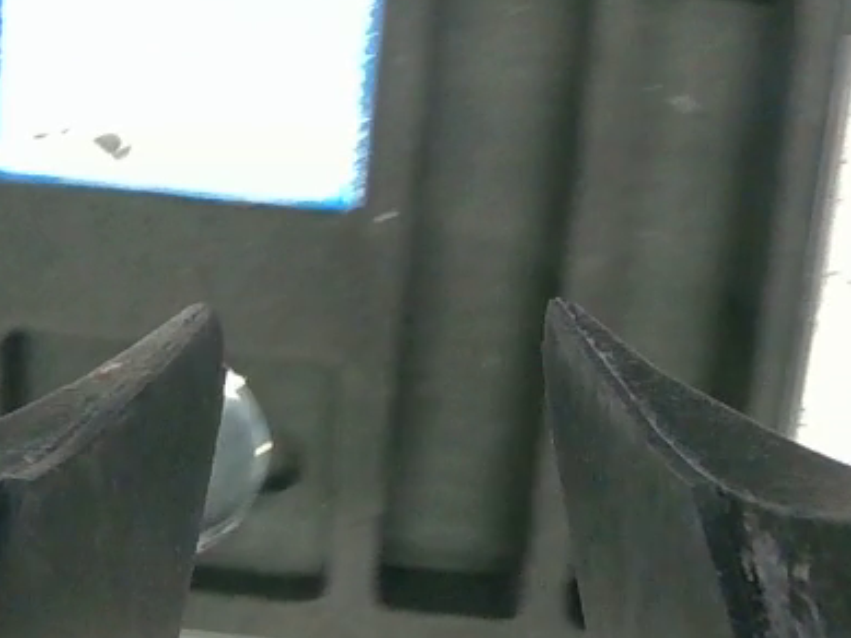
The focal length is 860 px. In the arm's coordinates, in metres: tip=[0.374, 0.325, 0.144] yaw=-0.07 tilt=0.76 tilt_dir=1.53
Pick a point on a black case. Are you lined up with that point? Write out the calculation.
Black case: at (615, 84)
Spot straight below the gripper: (401, 263)
Error right in the image ≈ 0.054 m
Error up in the image ≈ 0.045 m
Image right, in the arm's axes = (cos(yaw), sin(yaw)) = (cos(-0.07), sin(-0.07)) = (0.998, -0.070)
Image up, in the arm's axes = (-sin(yaw), cos(yaw)) = (0.070, 0.998)
Move = error right × image right + error up × image up = 0.054 × (0.998, -0.070) + 0.045 × (0.070, 0.998) = (0.057, 0.041) m
Goal = tip + move = (0.374, 0.325) + (0.057, 0.041) = (0.431, 0.366) m
Distance to move = √(0.057² + 0.041²) = 0.070 m
Lined up (within 0.02 m)? 0.070 ≥ 0.02, so no
